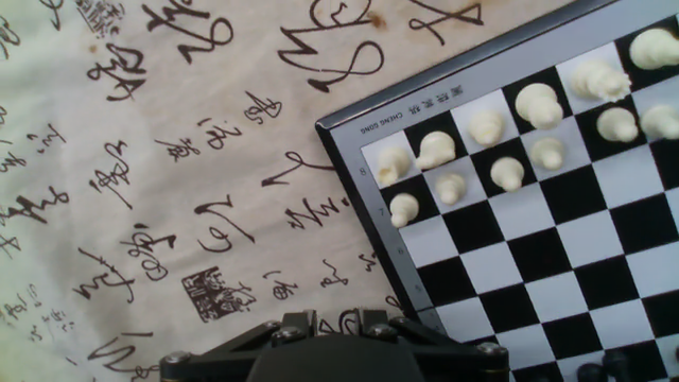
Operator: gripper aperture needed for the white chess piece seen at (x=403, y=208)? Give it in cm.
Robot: 1.2
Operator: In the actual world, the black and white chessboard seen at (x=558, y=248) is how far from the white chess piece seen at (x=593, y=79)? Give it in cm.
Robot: 8.1
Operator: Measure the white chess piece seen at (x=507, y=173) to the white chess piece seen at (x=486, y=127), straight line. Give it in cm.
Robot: 2.5
